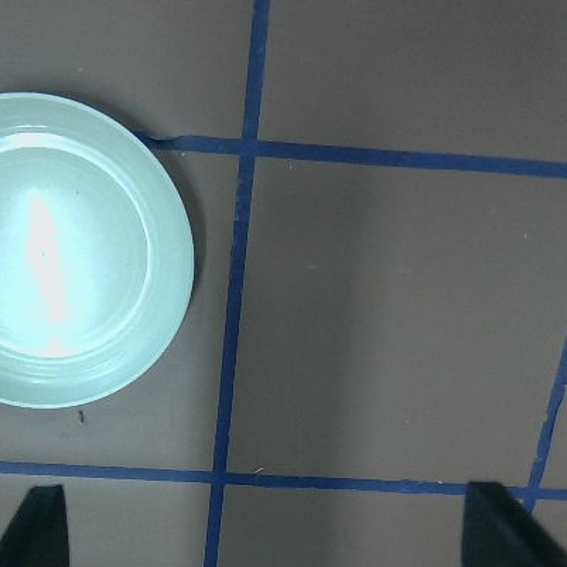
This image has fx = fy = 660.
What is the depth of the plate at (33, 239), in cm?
41.2
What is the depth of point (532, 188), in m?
0.428
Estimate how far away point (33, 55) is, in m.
0.395
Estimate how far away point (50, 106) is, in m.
0.384
